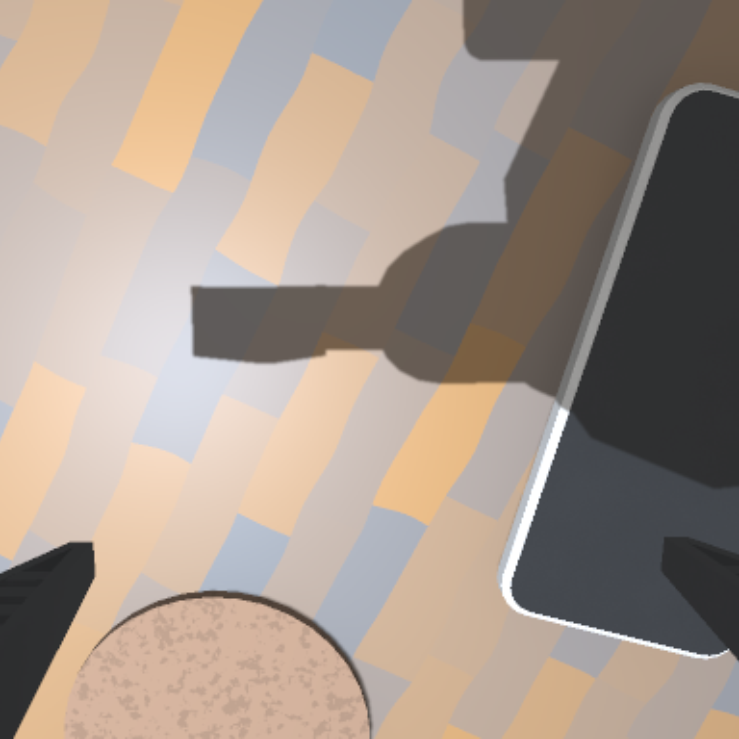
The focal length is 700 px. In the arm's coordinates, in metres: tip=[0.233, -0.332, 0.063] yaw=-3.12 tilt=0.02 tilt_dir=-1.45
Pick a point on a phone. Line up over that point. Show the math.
Phone: at (676, 380)
Going straight down, the gripper lands at: (344, 403)
Gap right in the picture ≈ 0.087 m
Gap up in the picture ≈ 0.007 m
Picture right, in the arm's axes = (cos(yaw), sin(yaw)) = (cos(-3.12), sin(-3.12)) = (-1.000, -0.022)
Picture up, in the arm's axes = (-sin(yaw), cos(yaw)) = (0.022, -1.000)
Move = gap right × picture right + gap up × picture up = 0.087 × (-1.000, -0.022) + 0.007 × (0.022, -1.000) = (-0.087, -0.009) m
New position = tip + move = (0.233, -0.332) + (-0.087, -0.009) = (0.146, -0.341) m
Length of the move = √((-0.087)² + (-0.009)²) = 0.087 m
Lined up before the move (within 0.02 m)? 0.087 ≥ 0.02, so no
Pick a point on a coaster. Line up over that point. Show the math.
Coaster: at (216, 676)
Going straight down, the gripper lands at: (344, 403)
Gap right in the picture ≈ -0.038 m
Gap up in the picture ≈ -0.080 m
Picture right, in the arm's axes = (cos(yaw), sin(yaw)) = (cos(-3.12), sin(-3.12)) = (-1.000, -0.022)
Picture up, in the arm's axes = (-sin(yaw), cos(yaw)) = (0.022, -1.000)
Move = gap right × picture right + gap up × picture up = -0.038 × (-1.000, -0.022) + (-0.080) × (0.022, -1.000) = (0.036, 0.081) m
New position = tip + move = (0.233, -0.332) + (0.036, 0.081) = (0.269, -0.251) m
Length of the move = √(0.036² + 0.081²) = 0.089 m
Lined up before the move (within 0.02 m)? 0.089 ≥ 0.02, so no
